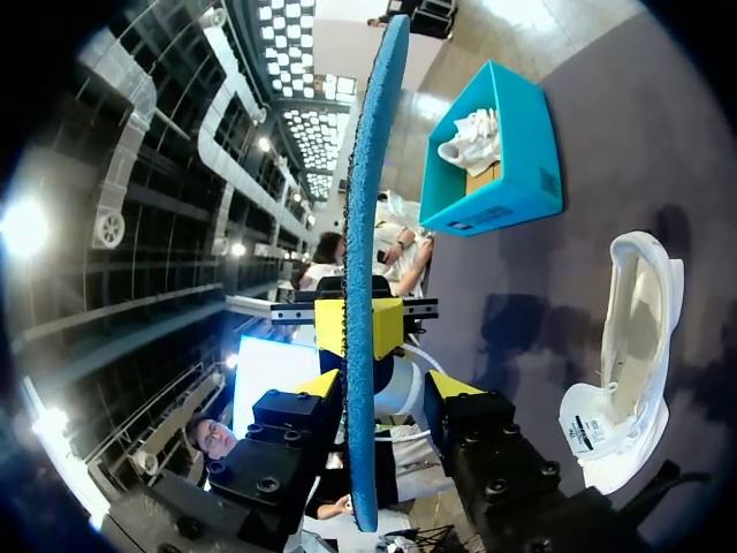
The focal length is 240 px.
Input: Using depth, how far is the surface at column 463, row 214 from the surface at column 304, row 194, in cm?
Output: ~799.5 cm
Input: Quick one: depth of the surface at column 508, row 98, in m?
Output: I'd say 0.285 m.
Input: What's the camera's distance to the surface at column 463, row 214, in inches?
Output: Close to 18.3 in.
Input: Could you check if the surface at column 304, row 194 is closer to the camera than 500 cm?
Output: no
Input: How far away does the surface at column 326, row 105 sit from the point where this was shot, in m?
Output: 5.857 m or so.
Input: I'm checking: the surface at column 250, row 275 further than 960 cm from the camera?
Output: no
